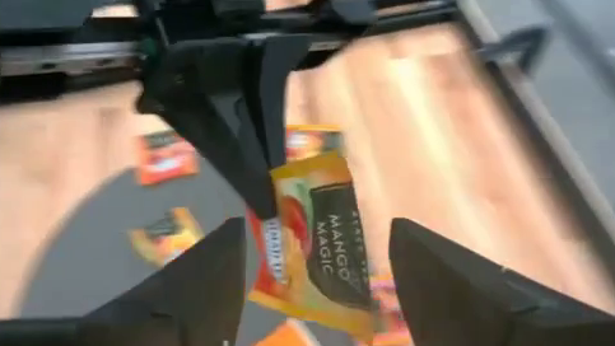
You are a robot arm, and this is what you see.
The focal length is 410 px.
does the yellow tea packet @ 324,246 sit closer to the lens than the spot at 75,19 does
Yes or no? No.
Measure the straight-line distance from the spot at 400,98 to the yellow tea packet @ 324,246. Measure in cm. Approx. 42.9 cm.
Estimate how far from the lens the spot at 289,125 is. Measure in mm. Approx. 534 mm.
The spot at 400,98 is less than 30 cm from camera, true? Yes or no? No.
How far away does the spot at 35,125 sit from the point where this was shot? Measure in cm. Approx. 55.0 cm.
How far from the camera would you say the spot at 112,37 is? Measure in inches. Approx. 6.1 in.
